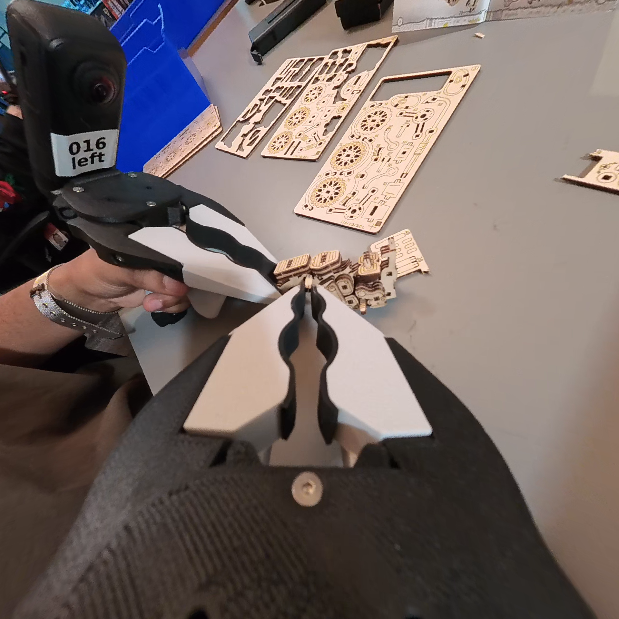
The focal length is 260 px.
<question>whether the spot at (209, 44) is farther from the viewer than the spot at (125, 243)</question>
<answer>Yes.</answer>
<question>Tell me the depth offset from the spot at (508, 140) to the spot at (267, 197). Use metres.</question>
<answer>Roughly 0.098 m.</answer>
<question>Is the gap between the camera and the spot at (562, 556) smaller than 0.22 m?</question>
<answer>Yes.</answer>
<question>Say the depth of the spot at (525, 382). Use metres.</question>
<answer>0.123 m.</answer>
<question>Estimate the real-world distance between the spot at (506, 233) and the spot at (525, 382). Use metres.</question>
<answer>That's roughly 0.086 m.</answer>
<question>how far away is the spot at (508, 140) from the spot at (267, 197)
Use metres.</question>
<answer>Around 0.203 m, point to point.</answer>
